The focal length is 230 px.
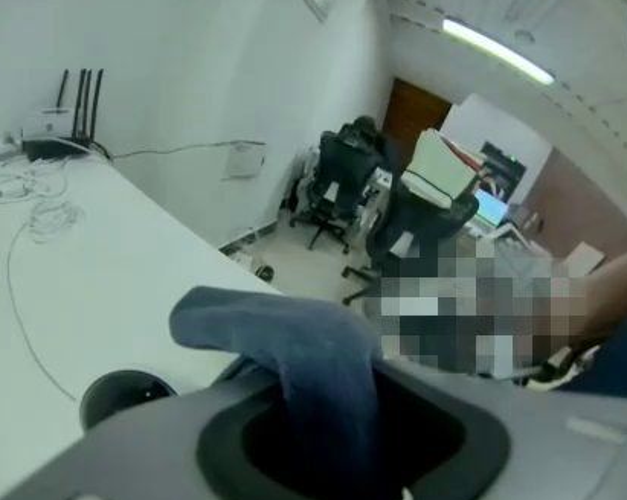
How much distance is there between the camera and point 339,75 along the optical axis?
60.57 inches

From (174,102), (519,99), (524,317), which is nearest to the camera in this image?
(524,317)

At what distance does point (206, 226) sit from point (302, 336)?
4.168 ft

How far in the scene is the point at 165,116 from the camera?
71.9cm

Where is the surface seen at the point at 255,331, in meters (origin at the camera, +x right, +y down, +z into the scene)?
(-0.025, 0.035, 0.095)

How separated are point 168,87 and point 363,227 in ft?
6.004

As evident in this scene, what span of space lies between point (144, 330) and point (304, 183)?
182.7 centimetres

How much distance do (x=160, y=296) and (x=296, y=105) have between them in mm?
1422

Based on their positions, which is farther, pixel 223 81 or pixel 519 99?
pixel 519 99

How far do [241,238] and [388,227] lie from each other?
97.6 centimetres

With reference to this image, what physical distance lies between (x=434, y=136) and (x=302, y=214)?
132.4 cm

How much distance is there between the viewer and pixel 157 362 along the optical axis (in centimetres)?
20.5

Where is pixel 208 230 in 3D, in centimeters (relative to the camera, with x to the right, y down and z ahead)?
(-58.7, -10.6, 123.4)

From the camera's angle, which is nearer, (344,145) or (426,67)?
(344,145)

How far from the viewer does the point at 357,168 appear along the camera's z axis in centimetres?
163.9

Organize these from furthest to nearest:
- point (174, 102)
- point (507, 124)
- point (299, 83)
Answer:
point (507, 124)
point (299, 83)
point (174, 102)

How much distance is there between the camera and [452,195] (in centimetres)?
94.2

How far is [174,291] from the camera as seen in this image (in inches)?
11.26

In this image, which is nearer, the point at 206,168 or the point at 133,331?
the point at 133,331

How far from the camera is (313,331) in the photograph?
3.52 inches

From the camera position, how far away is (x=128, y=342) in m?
0.206

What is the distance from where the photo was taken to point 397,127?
3712 mm

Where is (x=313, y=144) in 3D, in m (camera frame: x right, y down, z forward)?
(-0.009, -0.879, 1.807)
